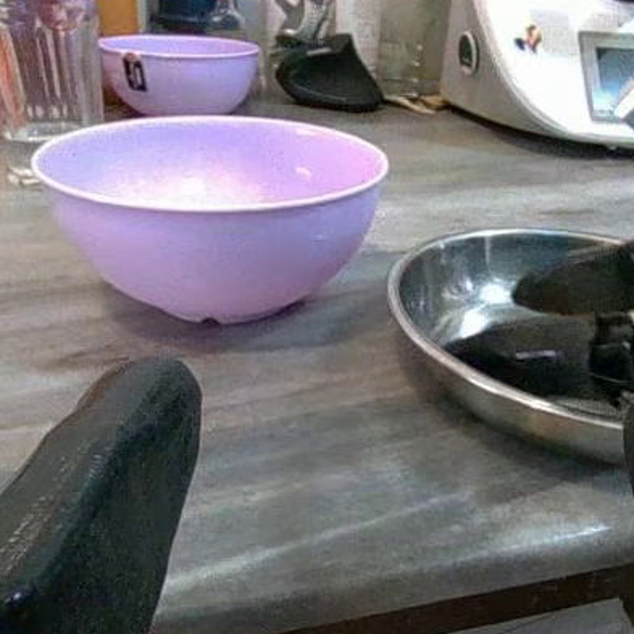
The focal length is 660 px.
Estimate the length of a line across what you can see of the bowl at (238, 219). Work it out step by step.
Physical size ≈ 11.6 cm
Edge pixels: (55, 219), (371, 219)
Apparent size = 371 - 55 = 316 px
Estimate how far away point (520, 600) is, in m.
0.19
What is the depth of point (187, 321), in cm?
27.3
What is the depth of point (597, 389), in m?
0.22
